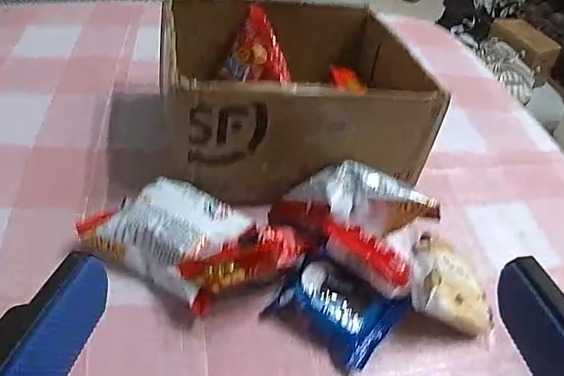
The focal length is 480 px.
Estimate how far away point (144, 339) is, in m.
0.347
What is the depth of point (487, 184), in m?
0.580
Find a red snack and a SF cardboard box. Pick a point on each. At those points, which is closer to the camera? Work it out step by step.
Red snack: at (368, 256), depth ≈ 35.3 cm
SF cardboard box: at (245, 142), depth ≈ 40.3 cm
Comparison: 35.3 < 40.3
Closer to the camera: red snack
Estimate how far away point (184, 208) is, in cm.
37.9
